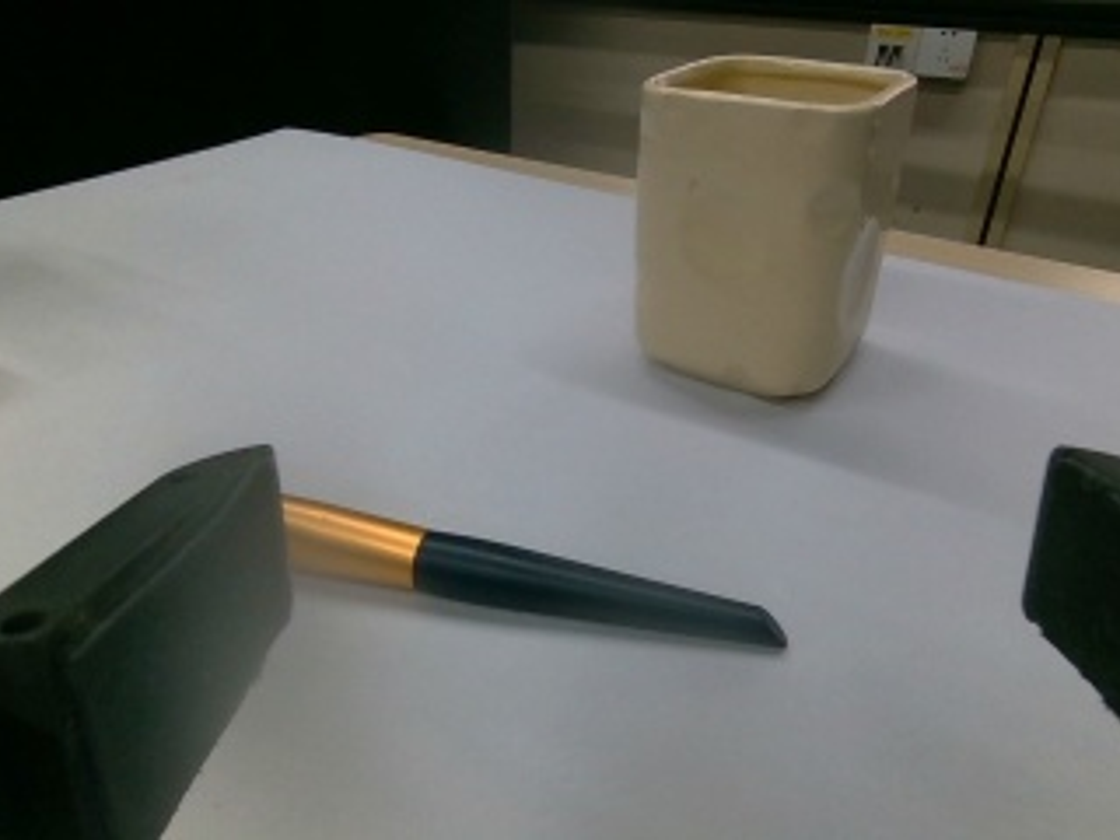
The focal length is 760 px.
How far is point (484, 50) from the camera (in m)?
1.369
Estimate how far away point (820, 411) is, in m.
0.283
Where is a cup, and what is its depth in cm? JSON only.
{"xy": [764, 218], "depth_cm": 24.9}
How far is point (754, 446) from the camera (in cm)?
26.6
